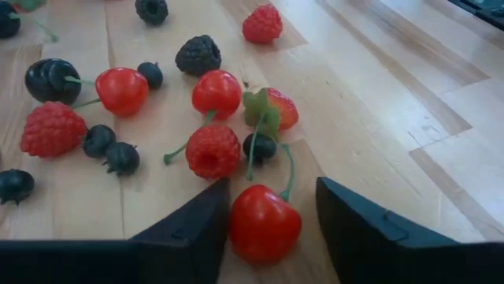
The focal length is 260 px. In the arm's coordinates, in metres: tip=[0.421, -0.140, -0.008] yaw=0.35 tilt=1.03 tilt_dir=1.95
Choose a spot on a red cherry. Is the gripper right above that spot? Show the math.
Red cherry: at (236, 225)
Where the gripper would land: (277, 191)
Error right in the picture ≈ -0.015 m
Error up in the picture ≈ -0.021 m
Picture right, in the arm's axes = (cos(yaw), sin(yaw)) = (cos(0.35), sin(0.35)) = (0.939, 0.343)
Picture up, in the arm's axes = (-sin(yaw), cos(yaw)) = (-0.343, 0.939)
Move = error right × picture right + error up × picture up = -0.015 × (0.939, 0.343) + (-0.021) × (-0.343, 0.939) = (-0.007, -0.025) m
Target = tip + move = (0.421, -0.140) + (-0.007, -0.025) = (0.414, -0.165) m
Length of the move = √((-0.007)² + (-0.025)²) = 0.026 m
Lined up (within 0.02 m)? 0.026 ≥ 0.02, so no
